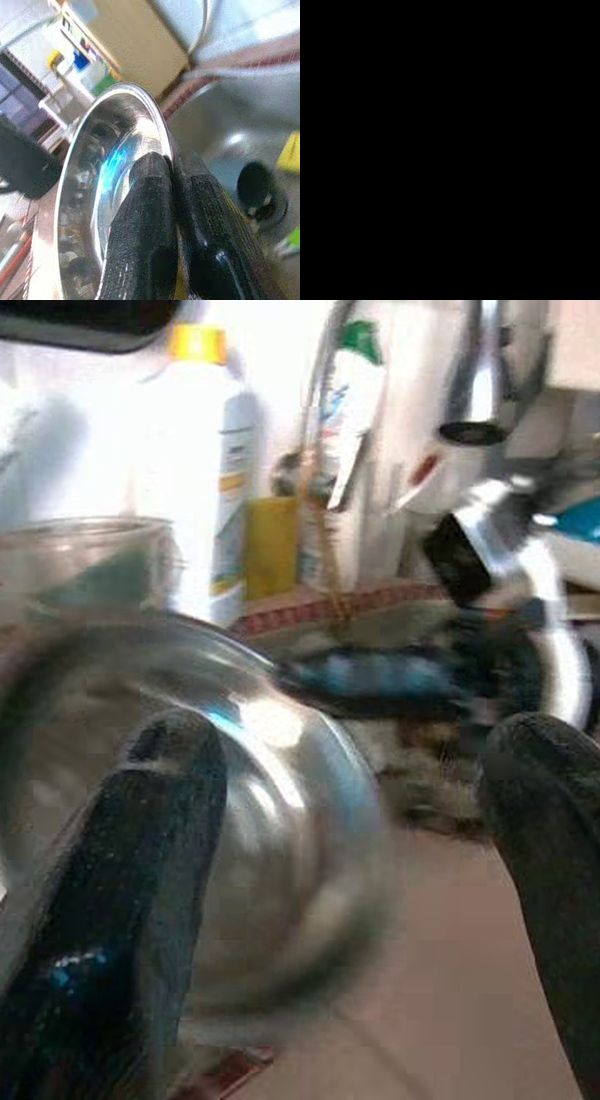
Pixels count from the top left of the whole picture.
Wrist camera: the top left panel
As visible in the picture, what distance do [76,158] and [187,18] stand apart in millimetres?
469

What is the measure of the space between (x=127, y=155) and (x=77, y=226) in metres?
0.07

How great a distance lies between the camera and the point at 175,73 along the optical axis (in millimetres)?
587

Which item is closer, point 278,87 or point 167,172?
point 167,172

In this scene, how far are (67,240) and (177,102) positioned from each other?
0.40m

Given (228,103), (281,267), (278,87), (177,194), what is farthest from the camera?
(228,103)

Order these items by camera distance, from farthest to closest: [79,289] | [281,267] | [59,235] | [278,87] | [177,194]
[278,87], [281,267], [59,235], [79,289], [177,194]

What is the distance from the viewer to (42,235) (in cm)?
49.8

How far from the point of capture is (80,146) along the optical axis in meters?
0.20

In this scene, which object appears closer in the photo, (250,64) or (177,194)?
(177,194)

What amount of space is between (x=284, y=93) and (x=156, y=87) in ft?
0.93

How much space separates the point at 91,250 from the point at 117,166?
6.7 cm

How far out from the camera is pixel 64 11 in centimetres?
52.2

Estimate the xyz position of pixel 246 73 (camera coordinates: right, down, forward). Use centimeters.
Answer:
(15.2, -12.1, 39.5)

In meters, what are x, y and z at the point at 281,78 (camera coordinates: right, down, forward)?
(0.183, -0.099, 0.346)

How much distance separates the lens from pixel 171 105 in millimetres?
535

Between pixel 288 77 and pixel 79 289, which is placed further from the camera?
pixel 288 77

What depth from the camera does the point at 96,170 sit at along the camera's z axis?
208 mm

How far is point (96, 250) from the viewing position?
0.19 metres

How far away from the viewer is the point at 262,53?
0.40m

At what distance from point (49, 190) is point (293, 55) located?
27.26 inches

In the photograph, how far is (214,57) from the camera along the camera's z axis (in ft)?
1.85

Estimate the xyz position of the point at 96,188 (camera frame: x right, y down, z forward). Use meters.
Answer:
(-0.044, 0.032, 0.209)
